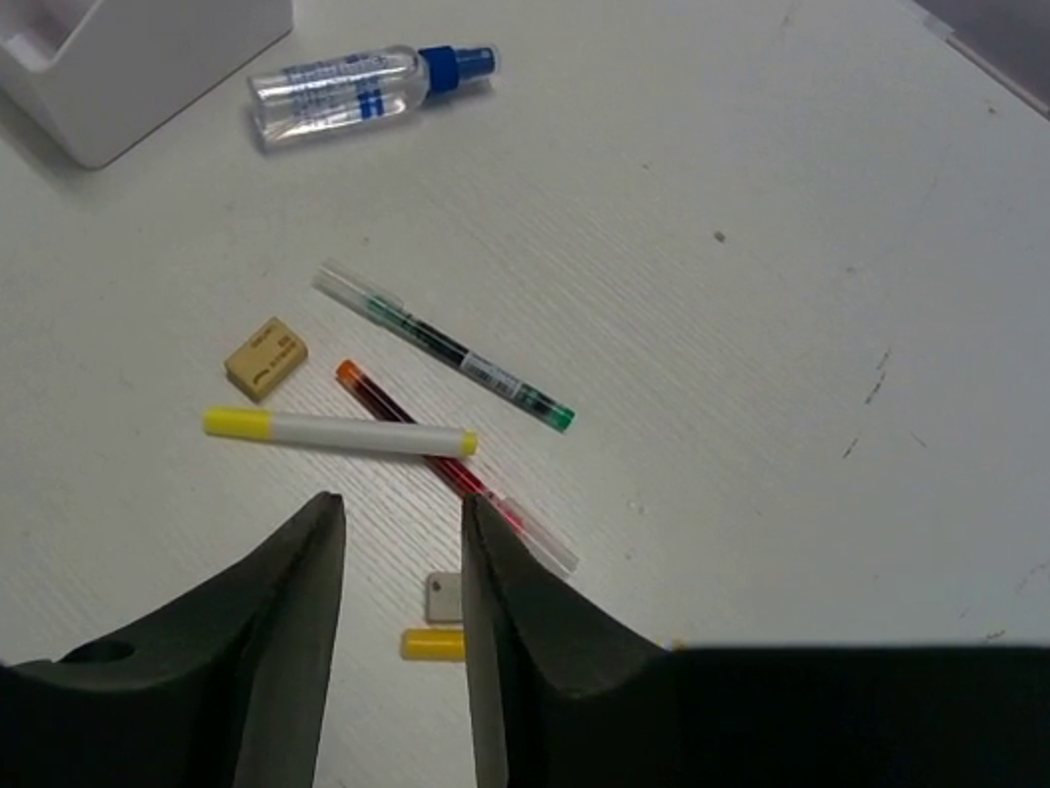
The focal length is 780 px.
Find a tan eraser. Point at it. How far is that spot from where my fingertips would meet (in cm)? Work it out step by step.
Where the fingertips would meet: at (400, 512), depth ≈ 14.9 cm
Tan eraser: at (271, 353), depth ≈ 35.8 cm
Ahead = object depth − fingertip depth = 35.8 − 14.9 = 20.9 cm
Right of the fingertips ≈ -6.8 cm
Down from the fingertips ≈ -5.0 cm
Total distance = √(ahead² + right² + down²) = √(20.9² + (-6.8)² + (-5.0)²) = 22.5 cm
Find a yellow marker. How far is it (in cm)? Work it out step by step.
Position in the image: (223, 422)
Edges: (203, 420), (476, 446)
Apparent size = √((476 − 203)² + (446 − 420)²) = 274 px
True size ≈ 12.3 cm
Distance from the camera = focal length × true size / apparent size = 780 × 12.3 / 274 = 35.0 cm
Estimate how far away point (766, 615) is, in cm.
35.6
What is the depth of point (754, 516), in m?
0.37
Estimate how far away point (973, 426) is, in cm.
39.7
